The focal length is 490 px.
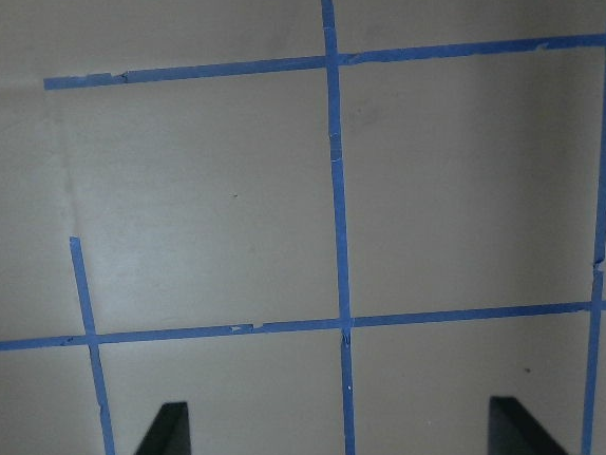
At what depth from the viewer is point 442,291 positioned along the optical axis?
469 millimetres

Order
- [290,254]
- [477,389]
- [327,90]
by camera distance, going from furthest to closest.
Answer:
[477,389], [290,254], [327,90]

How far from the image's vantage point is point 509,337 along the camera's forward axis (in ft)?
1.576

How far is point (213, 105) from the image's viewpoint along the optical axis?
0.428m

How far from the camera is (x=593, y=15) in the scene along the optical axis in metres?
0.414

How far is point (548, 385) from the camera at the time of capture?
1.616 feet

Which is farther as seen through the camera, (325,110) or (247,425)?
(247,425)

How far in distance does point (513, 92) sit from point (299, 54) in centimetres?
18.9

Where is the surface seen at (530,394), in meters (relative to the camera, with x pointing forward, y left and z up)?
(0.494, -0.230, -0.169)

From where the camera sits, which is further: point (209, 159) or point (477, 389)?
point (477, 389)

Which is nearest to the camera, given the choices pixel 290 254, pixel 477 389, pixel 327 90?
pixel 327 90

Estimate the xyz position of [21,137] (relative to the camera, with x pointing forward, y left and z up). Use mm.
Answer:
(432, 250, 80)

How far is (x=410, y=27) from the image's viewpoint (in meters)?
0.416

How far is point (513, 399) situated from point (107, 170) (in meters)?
0.395

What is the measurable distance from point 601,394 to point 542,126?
28.2cm

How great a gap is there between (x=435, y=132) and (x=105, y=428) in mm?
436

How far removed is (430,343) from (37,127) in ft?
1.363

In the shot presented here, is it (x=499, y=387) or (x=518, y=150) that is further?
(x=499, y=387)

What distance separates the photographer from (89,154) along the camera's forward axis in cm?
43.6

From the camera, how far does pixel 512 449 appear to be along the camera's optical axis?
127mm

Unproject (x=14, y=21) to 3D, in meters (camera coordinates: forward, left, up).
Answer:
(0.412, 0.244, 0.174)

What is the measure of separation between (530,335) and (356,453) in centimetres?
21.4

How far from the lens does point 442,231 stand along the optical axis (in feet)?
1.497
